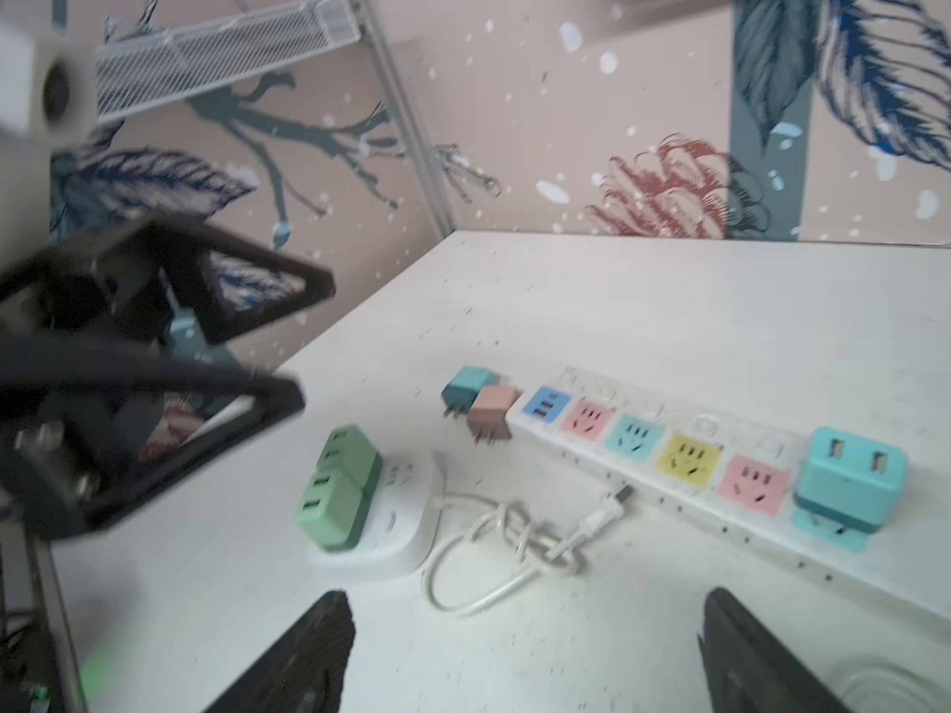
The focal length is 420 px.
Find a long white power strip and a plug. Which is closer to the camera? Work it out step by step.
Long white power strip: pixel (905, 568), depth: about 21.2 cm
Plug: pixel (497, 397), depth: about 40.3 cm
Depths: 21.2 < 40.3
Closer to the camera: long white power strip
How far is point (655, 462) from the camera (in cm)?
30.0
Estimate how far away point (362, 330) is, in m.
0.640
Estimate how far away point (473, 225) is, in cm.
86.8
